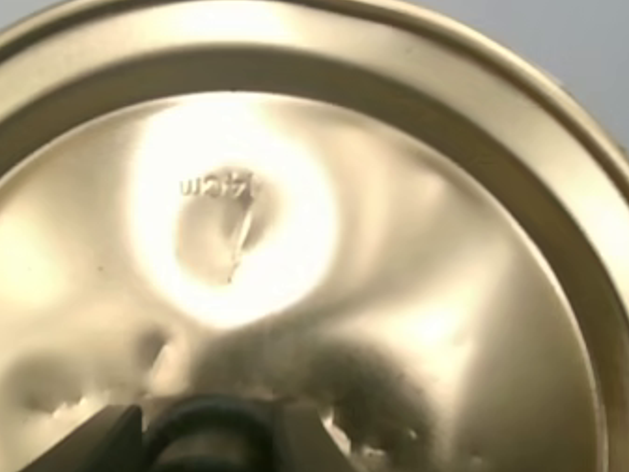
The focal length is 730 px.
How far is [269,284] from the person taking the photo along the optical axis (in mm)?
133

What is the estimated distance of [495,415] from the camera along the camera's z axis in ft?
0.439

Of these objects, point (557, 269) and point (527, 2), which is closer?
point (557, 269)

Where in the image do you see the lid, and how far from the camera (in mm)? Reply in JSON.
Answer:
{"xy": [236, 237], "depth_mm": 132}

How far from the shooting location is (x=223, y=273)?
0.133m

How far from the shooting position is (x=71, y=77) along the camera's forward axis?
127mm

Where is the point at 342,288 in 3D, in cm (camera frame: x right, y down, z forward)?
(0.5, 1.0, 13.3)

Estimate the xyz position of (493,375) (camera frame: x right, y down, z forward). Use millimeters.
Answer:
(33, 26, 134)

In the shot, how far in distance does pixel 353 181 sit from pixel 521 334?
0.041 meters

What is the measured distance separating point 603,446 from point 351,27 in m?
0.087

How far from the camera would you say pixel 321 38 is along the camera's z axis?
126 mm

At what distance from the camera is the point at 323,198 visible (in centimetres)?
13.2

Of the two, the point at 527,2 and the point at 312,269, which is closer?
the point at 312,269

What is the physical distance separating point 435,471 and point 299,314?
0.126 feet

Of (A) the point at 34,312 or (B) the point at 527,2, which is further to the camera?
(B) the point at 527,2

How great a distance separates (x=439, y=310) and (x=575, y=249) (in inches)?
1.02

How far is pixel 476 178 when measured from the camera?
132 mm

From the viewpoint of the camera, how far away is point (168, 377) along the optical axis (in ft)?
0.437
